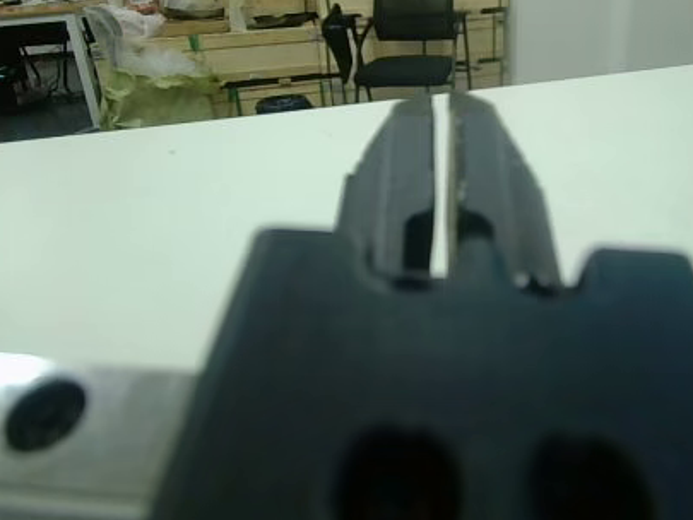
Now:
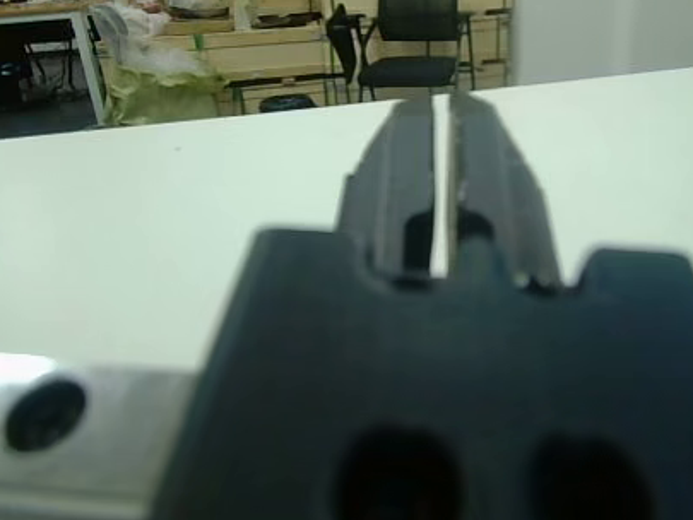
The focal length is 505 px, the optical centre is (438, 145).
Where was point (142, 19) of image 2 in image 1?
[137, 21]
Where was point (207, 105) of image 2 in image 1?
[203, 106]
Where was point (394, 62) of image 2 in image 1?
[390, 62]
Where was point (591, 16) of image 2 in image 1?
[586, 14]
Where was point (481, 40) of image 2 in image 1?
[477, 39]
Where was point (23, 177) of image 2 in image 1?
[17, 181]
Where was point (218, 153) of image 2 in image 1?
[213, 155]
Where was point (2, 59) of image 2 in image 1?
out of view
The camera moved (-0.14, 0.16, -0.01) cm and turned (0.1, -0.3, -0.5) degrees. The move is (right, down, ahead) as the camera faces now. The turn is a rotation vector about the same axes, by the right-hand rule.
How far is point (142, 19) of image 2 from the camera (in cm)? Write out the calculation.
In image 1: (137, 21)
Lens distortion: small
Without the rotation = (137, 21) rotated by (-0.1, 0.3, 0.5) degrees = (142, 20)
Shift in y = 20 - 19 = 1 px, too small to triangulate
Depth by eye ≈ 247.9 cm
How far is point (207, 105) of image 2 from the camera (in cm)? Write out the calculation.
In image 1: (203, 106)
Lens distortion: small
Without the rotation = (203, 106) rotated by (-0.1, 0.3, 0.5) degrees = (207, 105)
Shift in x = 207 - 207 = 0 px, too small to triangulate
Depth by eye ≈ 237.1 cm
